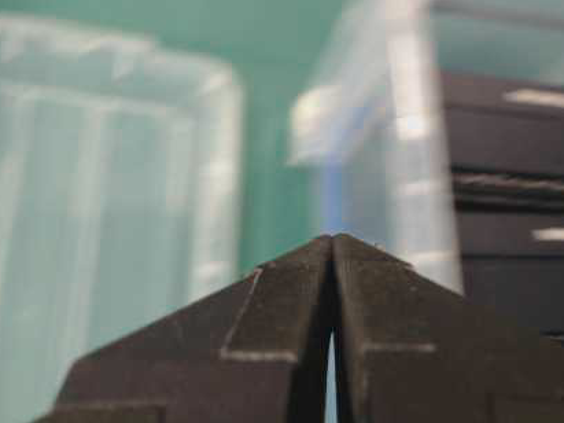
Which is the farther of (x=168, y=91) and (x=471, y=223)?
(x=168, y=91)

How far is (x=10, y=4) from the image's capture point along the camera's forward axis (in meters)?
0.526

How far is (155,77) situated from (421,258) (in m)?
0.241

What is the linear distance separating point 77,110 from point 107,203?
2.36 inches

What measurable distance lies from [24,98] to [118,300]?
12.9 cm

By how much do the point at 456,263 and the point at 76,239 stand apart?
0.200 metres

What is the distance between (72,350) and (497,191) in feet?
0.734

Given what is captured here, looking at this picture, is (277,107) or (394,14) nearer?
(394,14)

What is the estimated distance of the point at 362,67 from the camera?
0.442 meters

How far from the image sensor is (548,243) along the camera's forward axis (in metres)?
0.412

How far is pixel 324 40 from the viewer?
0.574 metres

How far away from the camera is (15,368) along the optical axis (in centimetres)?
43.6

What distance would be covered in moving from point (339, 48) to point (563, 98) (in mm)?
124

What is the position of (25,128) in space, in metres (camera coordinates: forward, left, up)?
(0.493, 0.139, 0.045)

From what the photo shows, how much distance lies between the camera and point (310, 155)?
1.679 feet

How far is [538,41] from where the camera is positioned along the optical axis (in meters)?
0.489

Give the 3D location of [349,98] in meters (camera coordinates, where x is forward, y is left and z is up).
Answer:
(0.469, -0.035, 0.060)

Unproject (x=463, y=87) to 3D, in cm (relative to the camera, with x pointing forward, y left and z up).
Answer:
(43.5, -8.9, 6.1)

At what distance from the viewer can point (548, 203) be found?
17.60 inches

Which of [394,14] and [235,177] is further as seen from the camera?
[235,177]

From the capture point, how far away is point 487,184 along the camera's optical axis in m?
0.429
